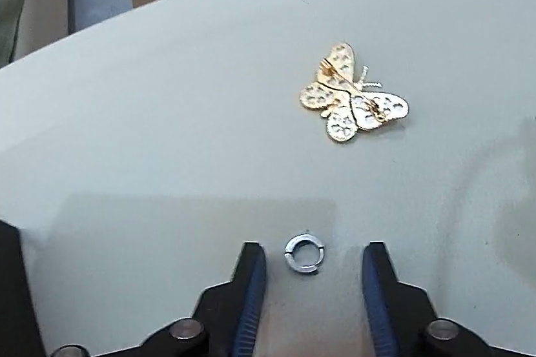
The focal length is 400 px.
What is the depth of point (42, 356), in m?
0.11
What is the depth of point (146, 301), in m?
0.12
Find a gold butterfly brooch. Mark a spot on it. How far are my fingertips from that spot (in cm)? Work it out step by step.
Where the fingertips would meet: at (310, 254), depth ≈ 13.1 cm
Gold butterfly brooch: at (352, 108), depth ≈ 15.1 cm
Forward = object depth - fingertip depth = 15.1 - 13.1 = 2.0 cm
Right of the fingertips ≈ 1.6 cm
Down from the fingertips ≈ -5.1 cm
Distance = √(forward² + right² + down²) = √(2.0² + 1.6² + (-5.1)²) = 5.7 cm
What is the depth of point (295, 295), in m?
0.13
